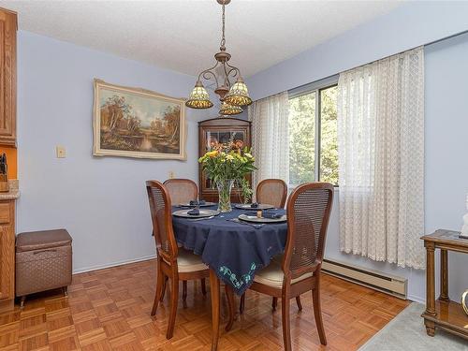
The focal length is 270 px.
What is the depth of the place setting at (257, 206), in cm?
231.6
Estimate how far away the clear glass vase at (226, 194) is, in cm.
216.0
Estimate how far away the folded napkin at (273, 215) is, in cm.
188.2
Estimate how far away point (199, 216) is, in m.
1.906
